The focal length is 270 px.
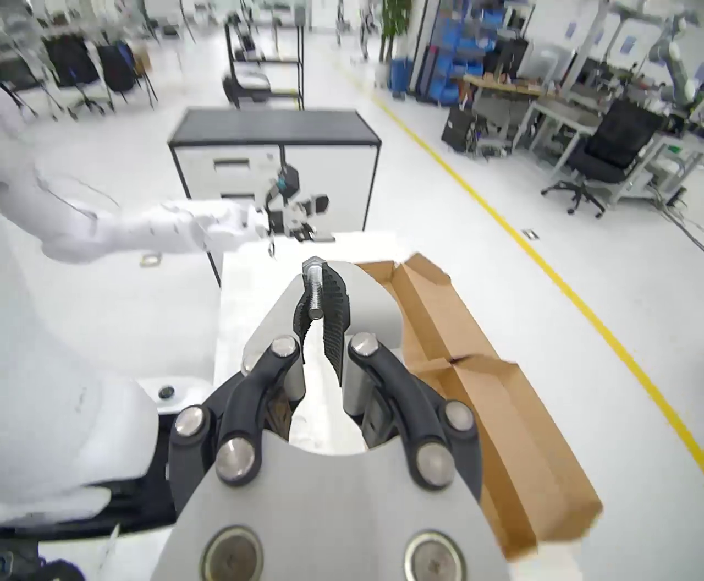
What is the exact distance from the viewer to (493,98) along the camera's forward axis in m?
3.243

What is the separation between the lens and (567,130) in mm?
3207

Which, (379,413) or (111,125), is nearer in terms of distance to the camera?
(379,413)

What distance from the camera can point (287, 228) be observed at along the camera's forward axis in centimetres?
59.9

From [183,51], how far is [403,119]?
411.0 cm

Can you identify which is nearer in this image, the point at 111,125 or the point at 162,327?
the point at 162,327

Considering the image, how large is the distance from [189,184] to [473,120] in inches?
136.84

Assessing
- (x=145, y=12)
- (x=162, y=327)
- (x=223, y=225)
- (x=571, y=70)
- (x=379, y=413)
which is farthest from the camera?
(x=145, y=12)

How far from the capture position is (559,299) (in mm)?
1733

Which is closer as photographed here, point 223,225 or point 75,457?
point 75,457

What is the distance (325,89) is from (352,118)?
4355 mm

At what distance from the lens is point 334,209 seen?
1138 mm

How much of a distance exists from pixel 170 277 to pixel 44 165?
7.883 feet

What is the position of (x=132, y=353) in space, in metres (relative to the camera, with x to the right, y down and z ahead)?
(-0.993, 0.350, 1.271)

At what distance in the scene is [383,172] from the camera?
2.738 meters

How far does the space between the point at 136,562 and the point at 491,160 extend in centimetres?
418.9

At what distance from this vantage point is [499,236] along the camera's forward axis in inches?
84.90

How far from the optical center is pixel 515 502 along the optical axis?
0.401 metres

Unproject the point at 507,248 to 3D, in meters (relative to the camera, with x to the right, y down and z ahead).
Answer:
(1.370, -0.266, 2.058)

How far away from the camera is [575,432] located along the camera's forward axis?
1176mm

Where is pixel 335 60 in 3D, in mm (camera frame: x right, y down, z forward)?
(-27, -4553, 5235)

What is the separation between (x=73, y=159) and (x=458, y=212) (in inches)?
152.16

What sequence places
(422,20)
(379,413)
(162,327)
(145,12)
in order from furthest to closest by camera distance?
(145,12), (422,20), (162,327), (379,413)
